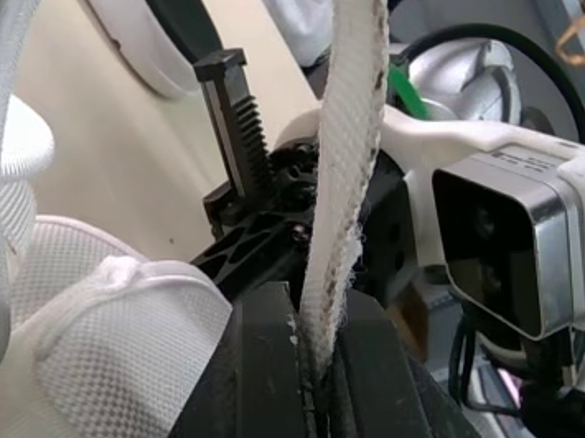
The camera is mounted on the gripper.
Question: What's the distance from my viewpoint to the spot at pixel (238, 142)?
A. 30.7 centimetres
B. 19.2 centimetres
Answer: B.

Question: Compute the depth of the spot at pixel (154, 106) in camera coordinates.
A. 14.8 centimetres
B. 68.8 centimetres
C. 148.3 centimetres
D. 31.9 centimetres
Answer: D.

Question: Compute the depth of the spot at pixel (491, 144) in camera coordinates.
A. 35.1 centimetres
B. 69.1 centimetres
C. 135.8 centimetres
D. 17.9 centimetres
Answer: D.

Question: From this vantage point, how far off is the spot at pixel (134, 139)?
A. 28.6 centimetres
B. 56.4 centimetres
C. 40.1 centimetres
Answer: A.

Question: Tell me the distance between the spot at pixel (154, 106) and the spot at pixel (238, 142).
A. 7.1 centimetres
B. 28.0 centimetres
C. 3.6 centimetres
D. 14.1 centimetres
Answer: D.

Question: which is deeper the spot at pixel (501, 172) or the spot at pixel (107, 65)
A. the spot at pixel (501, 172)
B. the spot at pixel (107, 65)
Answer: B.

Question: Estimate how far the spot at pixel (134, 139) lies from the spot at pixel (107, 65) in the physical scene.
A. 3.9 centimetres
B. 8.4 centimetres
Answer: A.

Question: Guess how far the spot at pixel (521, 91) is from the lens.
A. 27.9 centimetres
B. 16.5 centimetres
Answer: A.

